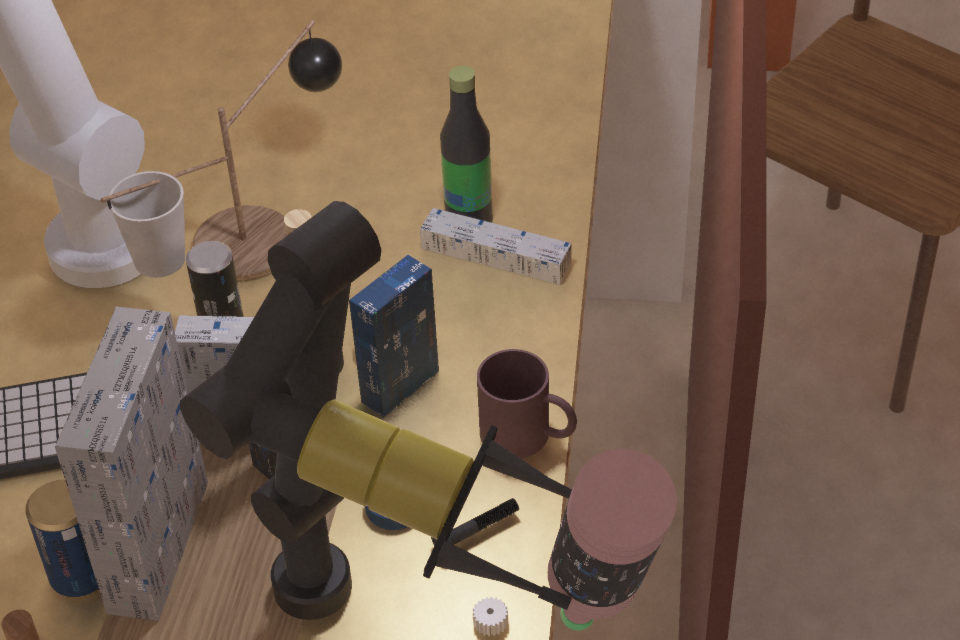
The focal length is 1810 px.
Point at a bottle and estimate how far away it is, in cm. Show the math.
Position in the image: (610, 534)
Opposite edges: (563, 519), (651, 562)
Span in the image = √((651 - 563)² + (562 - 519)²) = 98 px
Real span ≈ 7.4 cm
Distance from the camera = focal length × real span / span in the image = 1810 × 7.4 / 98 = 136.7 cm
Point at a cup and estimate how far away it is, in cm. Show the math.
Position in the image: (152, 222)
Opposite edges: (145, 172), (148, 276)
Span in the image = √((148 - 145)² + (276 - 172)²) = 104 px
Real span ≈ 11.9 cm
Distance from the camera = focal length × real span / span in the image = 1810 × 11.9 / 104 = 207.1 cm
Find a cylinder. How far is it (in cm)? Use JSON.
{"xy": [19, 626], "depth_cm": 182.9}
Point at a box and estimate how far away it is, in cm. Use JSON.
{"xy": [395, 335], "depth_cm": 199.0}
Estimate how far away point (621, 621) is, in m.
2.937
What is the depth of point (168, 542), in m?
1.876
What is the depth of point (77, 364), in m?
2.129
